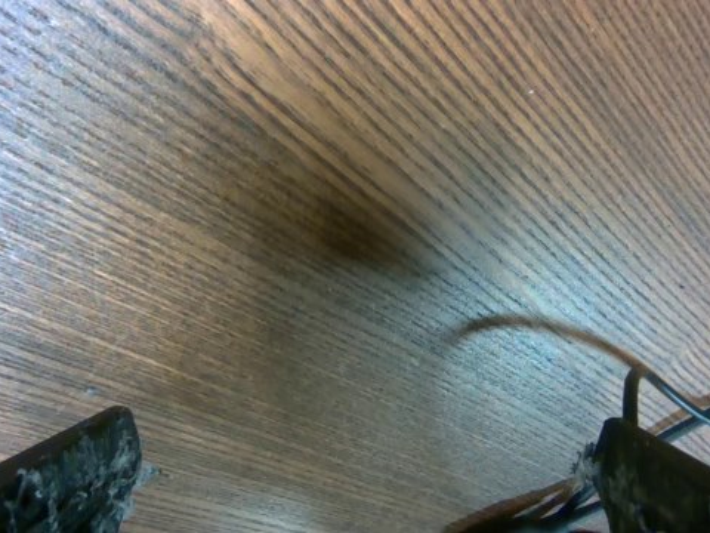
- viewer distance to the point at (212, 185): 95 mm
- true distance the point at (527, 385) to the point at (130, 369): 107 mm
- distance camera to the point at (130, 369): 107 mm
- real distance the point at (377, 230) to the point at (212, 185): 36 mm
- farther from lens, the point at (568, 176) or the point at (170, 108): the point at (568, 176)
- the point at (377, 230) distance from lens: 108 mm
